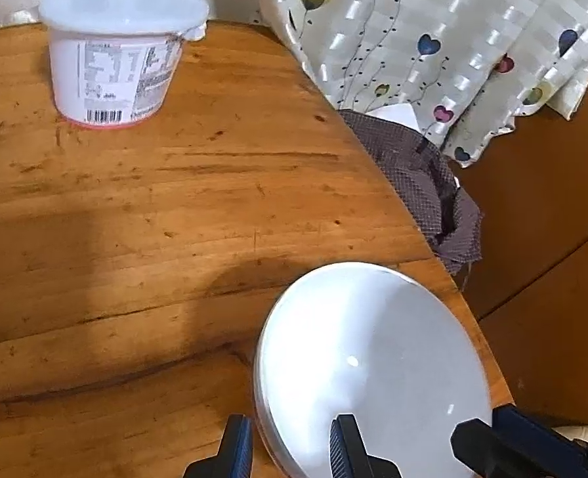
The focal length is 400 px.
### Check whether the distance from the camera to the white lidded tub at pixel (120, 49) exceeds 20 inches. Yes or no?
No.

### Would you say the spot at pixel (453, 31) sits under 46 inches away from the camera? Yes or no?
Yes.

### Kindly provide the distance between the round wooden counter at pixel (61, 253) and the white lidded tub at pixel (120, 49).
5.0 inches.

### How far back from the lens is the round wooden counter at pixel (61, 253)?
7.6 inches.

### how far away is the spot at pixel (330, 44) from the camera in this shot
22.1 inches.

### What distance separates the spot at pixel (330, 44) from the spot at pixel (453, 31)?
11.2 inches.

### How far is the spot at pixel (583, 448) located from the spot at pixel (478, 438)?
2.3 inches.

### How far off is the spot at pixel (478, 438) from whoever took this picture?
5.3 inches.

